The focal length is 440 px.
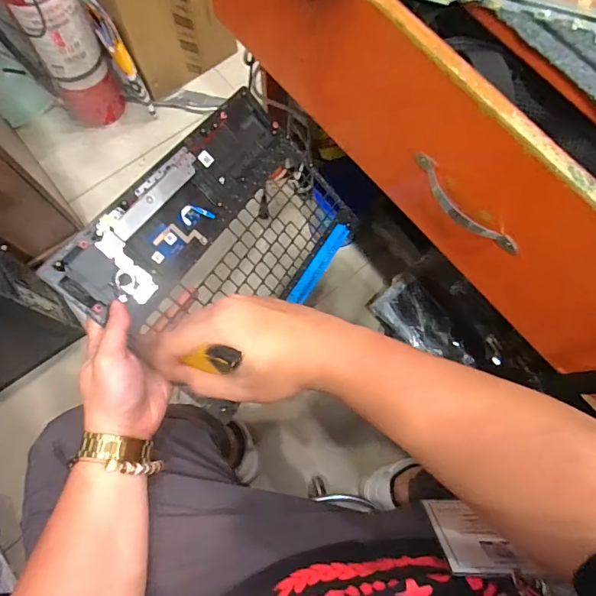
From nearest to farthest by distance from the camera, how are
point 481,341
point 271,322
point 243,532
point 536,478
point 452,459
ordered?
1. point 536,478
2. point 452,459
3. point 271,322
4. point 243,532
5. point 481,341

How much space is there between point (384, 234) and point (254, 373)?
0.84 metres

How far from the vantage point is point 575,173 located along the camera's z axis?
32.8 centimetres

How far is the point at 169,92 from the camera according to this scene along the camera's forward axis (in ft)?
4.16

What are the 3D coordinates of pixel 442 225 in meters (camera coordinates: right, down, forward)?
(0.165, -0.082, 0.499)

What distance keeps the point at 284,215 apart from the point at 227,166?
0.317 ft

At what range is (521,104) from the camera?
40.9cm

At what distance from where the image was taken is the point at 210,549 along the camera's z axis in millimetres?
409

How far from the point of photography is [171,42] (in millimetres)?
1153

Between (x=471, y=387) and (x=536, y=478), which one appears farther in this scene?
(x=471, y=387)

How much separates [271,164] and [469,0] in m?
0.29

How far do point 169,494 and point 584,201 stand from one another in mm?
444

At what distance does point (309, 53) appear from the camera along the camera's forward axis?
0.52 m

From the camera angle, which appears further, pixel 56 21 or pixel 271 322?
pixel 56 21

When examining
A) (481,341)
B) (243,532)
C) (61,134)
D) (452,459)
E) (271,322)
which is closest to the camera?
(452,459)

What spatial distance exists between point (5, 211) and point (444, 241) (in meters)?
0.83

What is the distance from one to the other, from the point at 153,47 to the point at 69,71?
227 millimetres

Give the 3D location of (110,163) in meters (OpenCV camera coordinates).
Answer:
(-0.528, -0.380, 1.237)

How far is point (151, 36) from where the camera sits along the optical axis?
3.621 feet

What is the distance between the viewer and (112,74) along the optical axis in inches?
44.37

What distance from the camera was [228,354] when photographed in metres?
0.31

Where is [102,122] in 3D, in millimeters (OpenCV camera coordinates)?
(-539, -484, 1211)
